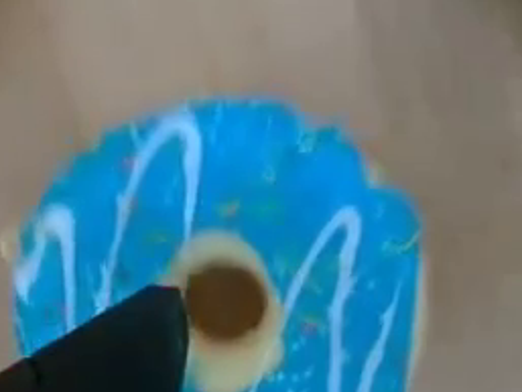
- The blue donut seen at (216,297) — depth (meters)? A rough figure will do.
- 0.12 meters.
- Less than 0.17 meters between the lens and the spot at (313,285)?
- Yes.
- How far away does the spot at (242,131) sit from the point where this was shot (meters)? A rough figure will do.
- 0.12 meters.
